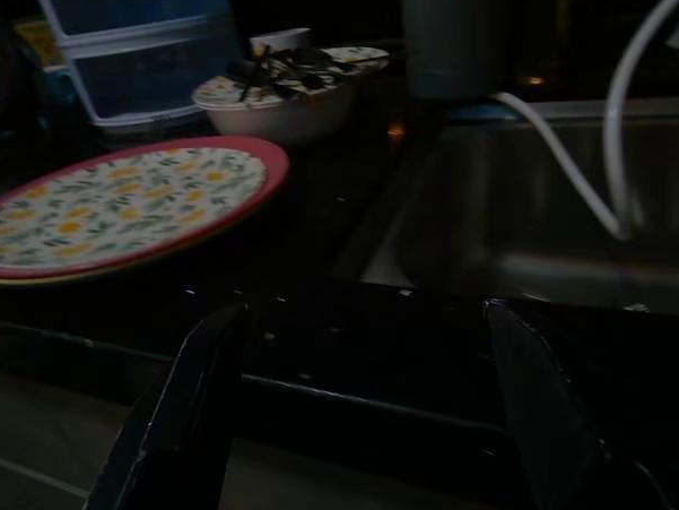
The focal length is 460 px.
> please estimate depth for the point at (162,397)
7.1 cm
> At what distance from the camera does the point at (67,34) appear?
53.8 cm
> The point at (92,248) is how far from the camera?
25.3 cm
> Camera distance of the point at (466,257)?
52.7 cm
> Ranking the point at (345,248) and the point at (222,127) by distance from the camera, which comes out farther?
the point at (222,127)
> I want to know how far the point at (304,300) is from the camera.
20.7 cm
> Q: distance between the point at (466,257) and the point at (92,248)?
39.4 cm
